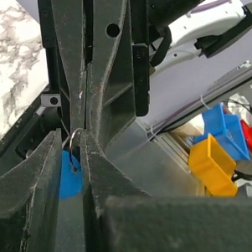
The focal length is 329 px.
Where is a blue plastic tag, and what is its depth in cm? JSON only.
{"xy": [70, 174], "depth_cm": 14.8}
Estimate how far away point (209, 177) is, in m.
0.98
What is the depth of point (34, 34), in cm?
80.9
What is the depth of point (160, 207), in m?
0.03
